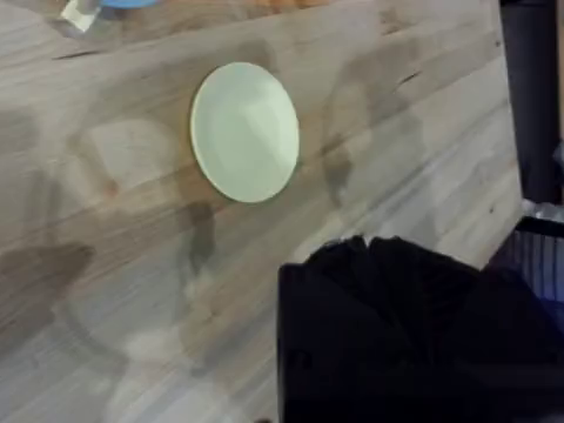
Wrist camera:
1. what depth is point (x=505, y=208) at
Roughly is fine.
~79 cm
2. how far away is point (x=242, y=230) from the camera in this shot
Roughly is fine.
~36 cm
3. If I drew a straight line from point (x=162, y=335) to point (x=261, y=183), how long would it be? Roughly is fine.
~15 cm
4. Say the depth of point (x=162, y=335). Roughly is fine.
~31 cm
